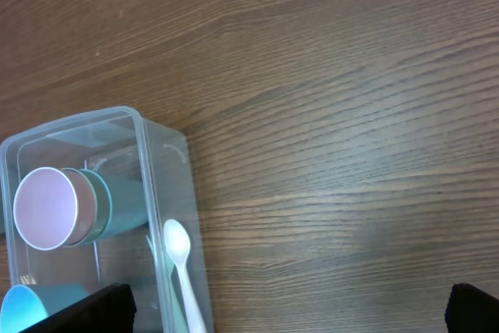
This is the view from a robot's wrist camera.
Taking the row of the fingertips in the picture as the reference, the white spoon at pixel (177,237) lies above it.
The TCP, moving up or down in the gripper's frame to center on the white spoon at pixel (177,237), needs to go 14.9 cm down.
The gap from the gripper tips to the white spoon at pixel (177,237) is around 32.0 cm.
